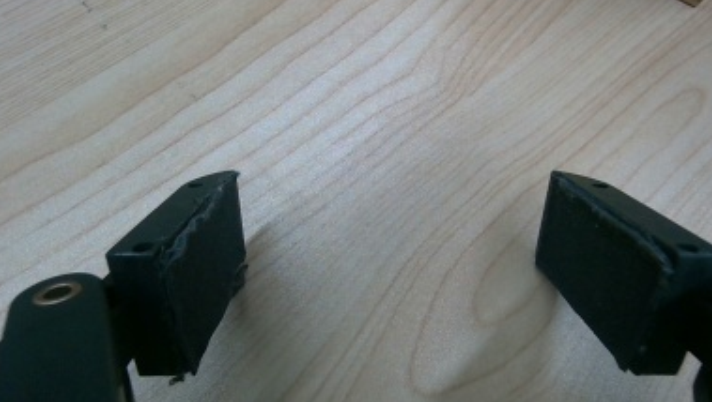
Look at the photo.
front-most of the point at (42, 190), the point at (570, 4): point at (42, 190)
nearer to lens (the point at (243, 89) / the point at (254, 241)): point at (254, 241)
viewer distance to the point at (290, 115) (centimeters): 12
